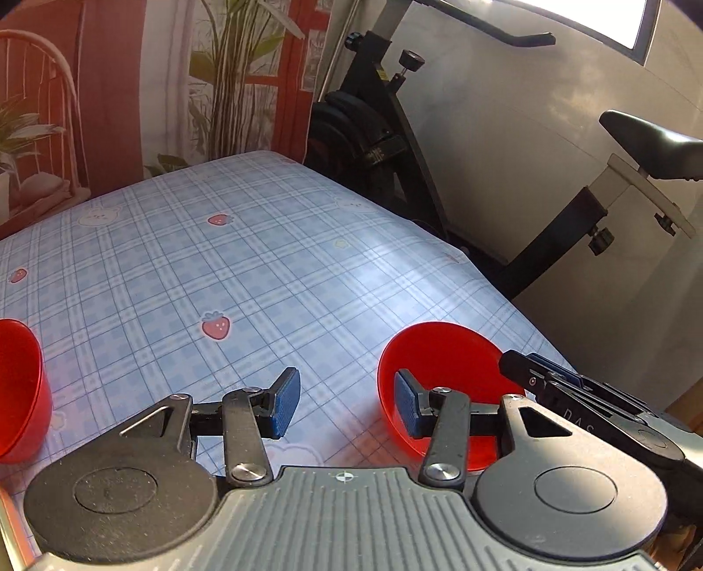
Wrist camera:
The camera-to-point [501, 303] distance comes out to 14.2in.
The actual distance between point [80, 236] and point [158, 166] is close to 10.8in.
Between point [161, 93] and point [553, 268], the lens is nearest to point [161, 93].
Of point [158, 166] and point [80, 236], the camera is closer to point [80, 236].
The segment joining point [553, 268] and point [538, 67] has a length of 20.8in.
